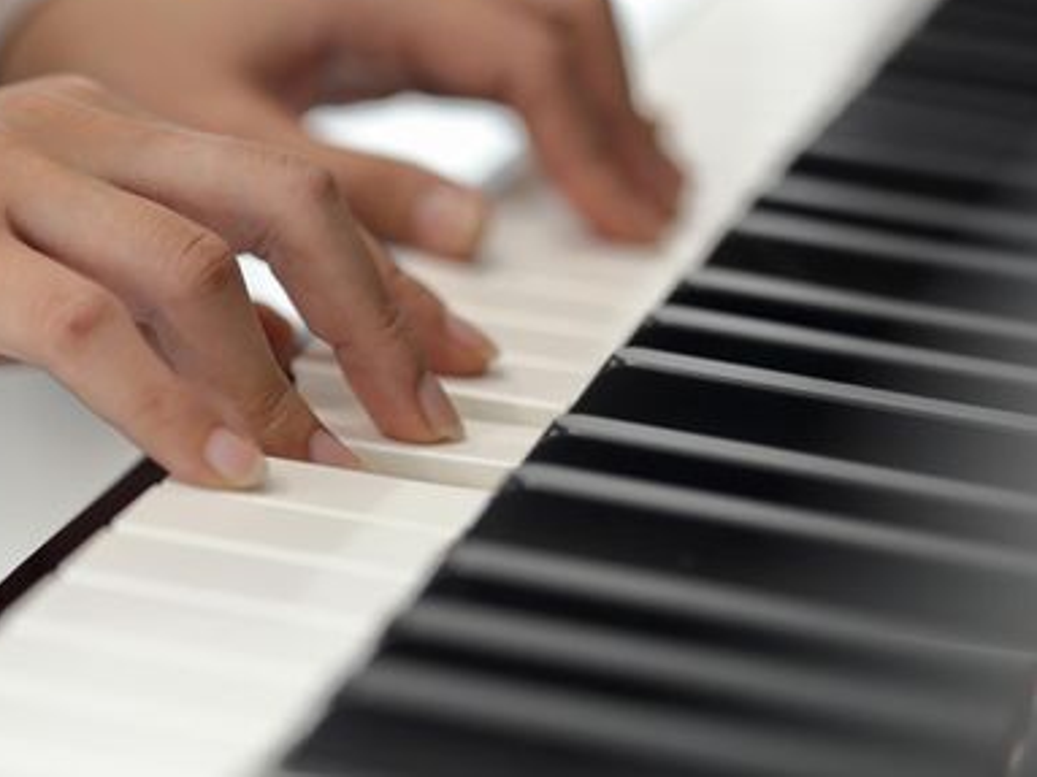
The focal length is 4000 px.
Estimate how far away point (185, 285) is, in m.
0.626
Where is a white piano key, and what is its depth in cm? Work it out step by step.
Pixel: (182, 626)
Opposite edges: (28, 607), (353, 648)
Span in the image = sqrt((353 - 28)^2 + (648 - 607)^2) = 328 px
True span: about 4.6 cm
Depth = focal length * true span / span in the image = 4000 * 4.6 / 328 = 56.1 cm
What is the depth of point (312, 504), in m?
0.611
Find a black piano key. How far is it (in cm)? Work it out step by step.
Pixel: (694, 675)
Opposite edges: (396, 626), (1013, 729)
Span in the image = sqrt((1013 - 396)^2 + (729 - 626)^2) = 626 px
True span: about 8.5 cm
Depth = focal length * true span / span in the image = 4000 * 8.5 / 626 = 54.3 cm
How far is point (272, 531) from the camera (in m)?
0.597
